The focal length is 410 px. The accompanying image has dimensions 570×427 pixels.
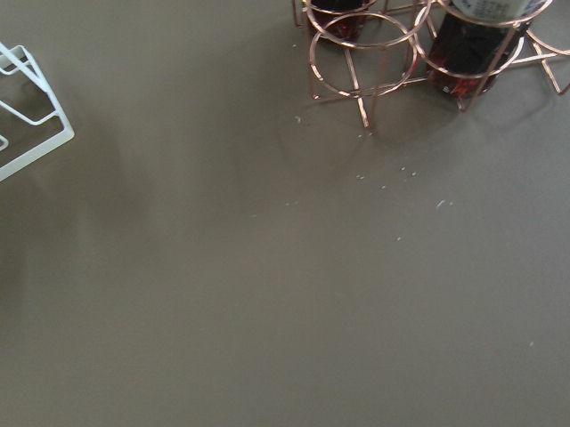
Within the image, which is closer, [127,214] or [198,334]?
[198,334]

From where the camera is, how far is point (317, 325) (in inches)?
13.19

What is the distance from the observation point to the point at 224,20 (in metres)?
0.437

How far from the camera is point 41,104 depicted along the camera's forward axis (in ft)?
1.390

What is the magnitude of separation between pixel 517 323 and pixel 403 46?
272 mm

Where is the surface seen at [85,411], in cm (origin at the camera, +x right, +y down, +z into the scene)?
(-16.2, 15.8, 33.3)

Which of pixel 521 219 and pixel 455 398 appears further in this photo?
pixel 521 219

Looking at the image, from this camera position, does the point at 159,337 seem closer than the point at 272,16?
Yes

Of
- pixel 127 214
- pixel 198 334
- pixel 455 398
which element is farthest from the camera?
pixel 127 214

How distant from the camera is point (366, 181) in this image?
36.8 centimetres

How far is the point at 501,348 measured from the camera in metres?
0.316

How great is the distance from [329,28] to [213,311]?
0.278 m

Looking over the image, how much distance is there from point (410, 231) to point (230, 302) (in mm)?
163

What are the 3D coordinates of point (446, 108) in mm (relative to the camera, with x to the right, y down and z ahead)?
(149, -100, 382)

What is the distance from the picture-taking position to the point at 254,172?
1.249ft

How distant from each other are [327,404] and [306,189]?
0.177m

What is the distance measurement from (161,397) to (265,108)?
0.888 ft

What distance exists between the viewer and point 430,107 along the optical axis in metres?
0.384

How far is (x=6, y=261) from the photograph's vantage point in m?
0.378

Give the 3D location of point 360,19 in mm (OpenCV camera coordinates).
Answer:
(69, -183, 385)

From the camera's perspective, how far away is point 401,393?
0.314m

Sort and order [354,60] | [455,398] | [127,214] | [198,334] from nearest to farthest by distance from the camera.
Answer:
1. [455,398]
2. [198,334]
3. [127,214]
4. [354,60]

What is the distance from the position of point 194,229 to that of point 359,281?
151 mm
